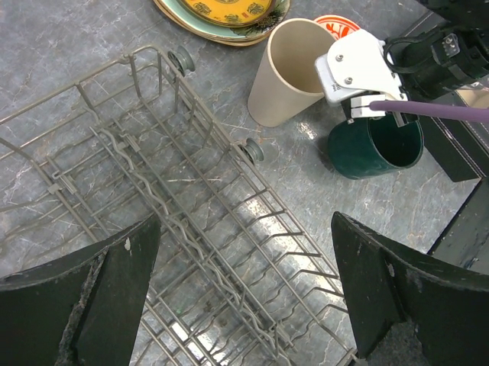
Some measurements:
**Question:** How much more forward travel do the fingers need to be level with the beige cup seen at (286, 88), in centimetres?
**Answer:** 18.3 centimetres more.

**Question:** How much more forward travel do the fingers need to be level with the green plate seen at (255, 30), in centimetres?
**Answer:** 33.8 centimetres more.

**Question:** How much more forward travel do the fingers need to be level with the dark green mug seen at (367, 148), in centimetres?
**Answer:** 16.8 centimetres more.

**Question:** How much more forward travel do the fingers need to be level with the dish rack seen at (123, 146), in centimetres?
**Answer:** 18.2 centimetres more.

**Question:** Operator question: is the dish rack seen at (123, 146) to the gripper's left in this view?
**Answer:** yes

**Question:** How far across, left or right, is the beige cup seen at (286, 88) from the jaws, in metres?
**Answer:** It's 0.039 metres right.

